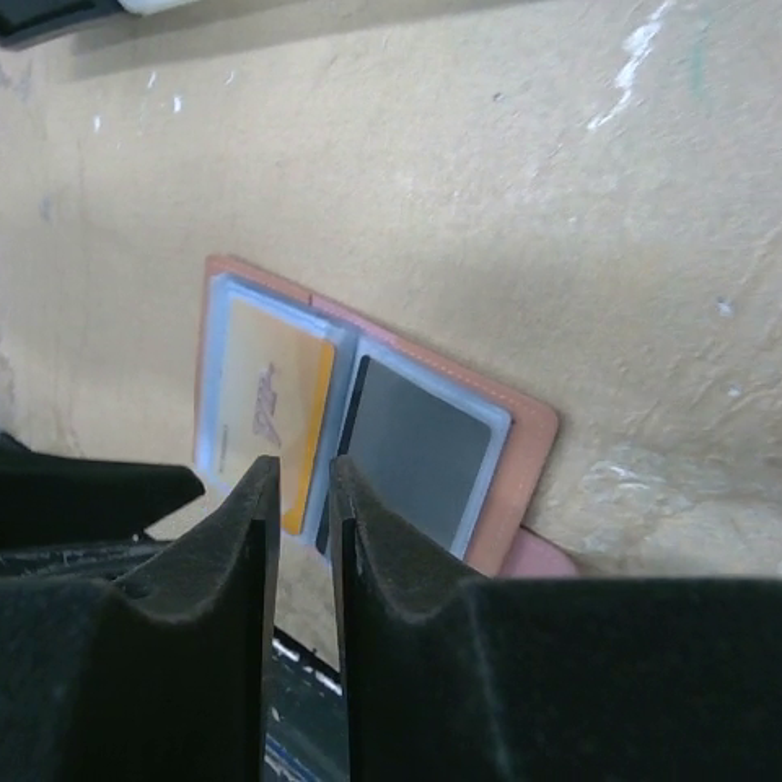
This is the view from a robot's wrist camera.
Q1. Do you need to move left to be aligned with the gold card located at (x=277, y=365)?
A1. Yes

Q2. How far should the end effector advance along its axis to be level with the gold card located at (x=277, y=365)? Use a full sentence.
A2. The approach depth from the fingertips to the gold card located at (x=277, y=365) is about 3.2 inches.

